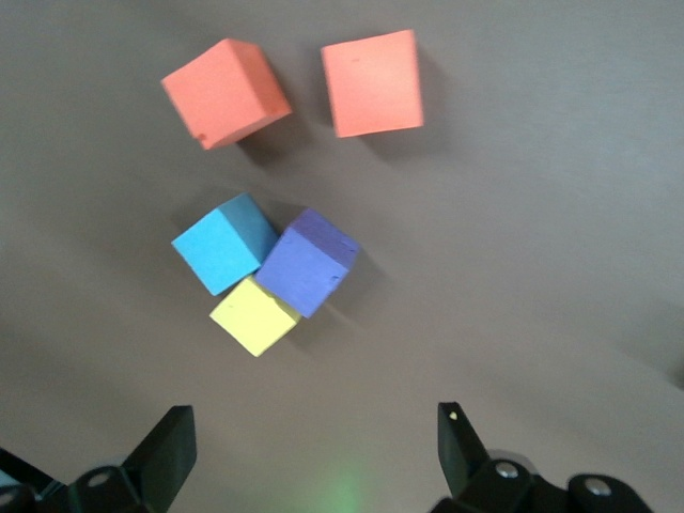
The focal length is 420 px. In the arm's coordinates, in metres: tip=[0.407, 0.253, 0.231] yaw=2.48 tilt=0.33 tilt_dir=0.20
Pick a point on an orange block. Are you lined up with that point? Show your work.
Orange block: pixel (227, 95)
Where the gripper would land: (386, 232)
Offset right in the picture: about -0.115 m
Offset up in the picture: about 0.118 m
Picture right, in the arm's axes = (cos(yaw), sin(yaw)) = (cos(2.48), sin(2.48)) = (-0.789, 0.614)
Picture up, in the arm's axes = (-sin(yaw), cos(yaw)) = (-0.614, -0.789)
Move = offset right * picture right + offset up * picture up = -0.115 * (-0.789, 0.614) + 0.118 * (-0.614, -0.789) = (0.018, -0.164) m
Target = tip + move = (0.407, 0.253) + (0.018, -0.164) = (0.425, 0.089) m
Length of the move = sqrt(0.018^2 + (-0.164)^2) = 0.165 m
Lined up (within 0.02 m)? 0.165 >= 0.02, so no
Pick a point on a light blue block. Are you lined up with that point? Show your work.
Light blue block: pixel (231, 241)
Where the gripper would land: (386, 232)
Offset right in the picture: about -0.123 m
Offset up in the picture: about 0.004 m
Picture right, in the arm's axes = (cos(yaw), sin(yaw)) = (cos(2.48), sin(2.48)) = (-0.789, 0.614)
Picture up, in the arm's axes = (-sin(yaw), cos(yaw)) = (-0.614, -0.789)
Move = offset right * picture right + offset up * picture up = -0.123 * (-0.789, 0.614) + 0.004 * (-0.614, -0.789) = (0.095, -0.079) m
Target = tip + move = (0.407, 0.253) + (0.095, -0.079) = (0.502, 0.174) m
Length of the move = sqrt(0.095^2 + (-0.079)^2) = 0.124 m
Lined up (within 0.02 m)? 0.124 >= 0.02, so no
